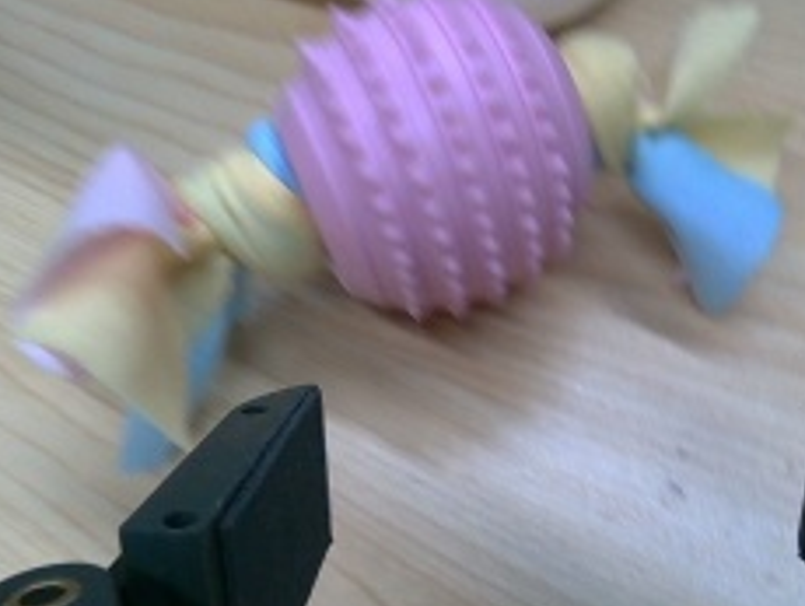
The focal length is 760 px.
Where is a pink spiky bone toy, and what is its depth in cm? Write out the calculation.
Pixel: (407, 180)
Edge pixels: (22, 300), (704, 111)
Apparent span = √((704 - 22)² + (300 - 111)²) = 708 px
Actual span ≈ 11.9 cm
Depth = focal length · actual span / apparent span = 760 · 11.9 / 708 = 12.8 cm
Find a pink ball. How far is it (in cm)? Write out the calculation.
Pixel: (435, 134)
Edge pixels: (305, 201), (580, 98)
Apparent span = √((580 - 305)² + (201 - 98)²) = 294 px
Actual span ≈ 4.8 cm
Depth = focal length · actual span / apparent span = 760 · 4.8 / 294 = 12.4 cm
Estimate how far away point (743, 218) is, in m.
0.139
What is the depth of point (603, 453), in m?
0.144
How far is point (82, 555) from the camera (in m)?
0.139
